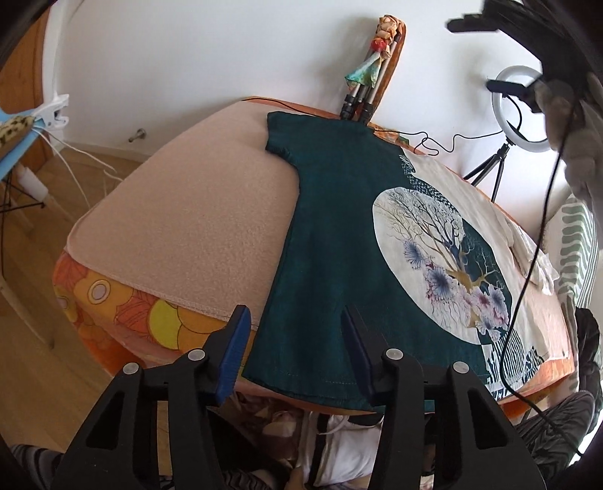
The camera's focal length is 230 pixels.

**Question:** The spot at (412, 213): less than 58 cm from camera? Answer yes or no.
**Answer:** yes

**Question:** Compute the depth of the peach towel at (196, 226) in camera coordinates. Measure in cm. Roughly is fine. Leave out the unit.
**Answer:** 19

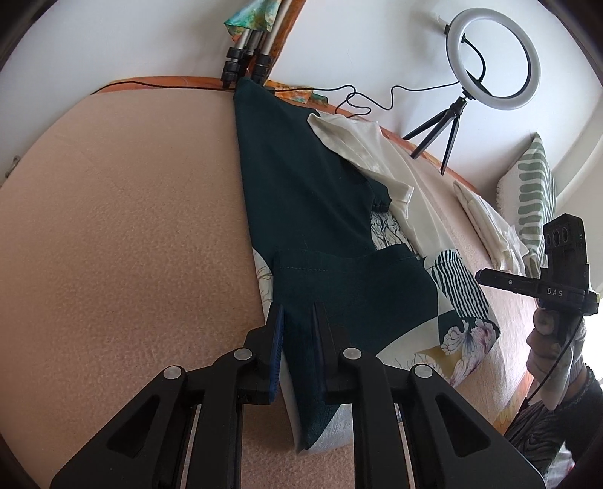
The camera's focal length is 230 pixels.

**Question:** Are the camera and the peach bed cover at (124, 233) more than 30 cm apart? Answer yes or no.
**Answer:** no

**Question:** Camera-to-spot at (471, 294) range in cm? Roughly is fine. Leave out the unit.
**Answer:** 20

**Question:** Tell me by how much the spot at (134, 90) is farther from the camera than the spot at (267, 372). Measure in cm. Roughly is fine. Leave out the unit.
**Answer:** 16

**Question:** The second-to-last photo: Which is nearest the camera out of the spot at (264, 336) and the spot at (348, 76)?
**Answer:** spot at (264, 336)

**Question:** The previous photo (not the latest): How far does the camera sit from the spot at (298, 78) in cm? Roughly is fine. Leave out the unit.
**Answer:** 49

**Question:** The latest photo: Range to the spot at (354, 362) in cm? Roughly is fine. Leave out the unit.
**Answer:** 7

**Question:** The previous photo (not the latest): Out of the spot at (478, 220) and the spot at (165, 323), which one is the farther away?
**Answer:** spot at (478, 220)

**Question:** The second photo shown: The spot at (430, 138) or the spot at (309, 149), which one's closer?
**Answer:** spot at (309, 149)

